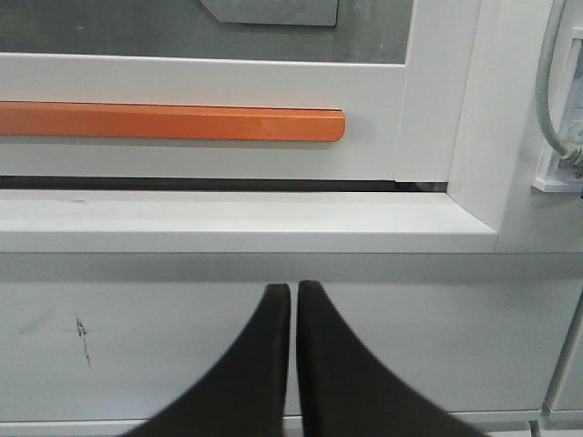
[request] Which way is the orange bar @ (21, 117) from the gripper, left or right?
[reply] left
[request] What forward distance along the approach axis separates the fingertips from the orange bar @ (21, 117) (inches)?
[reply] 10.8
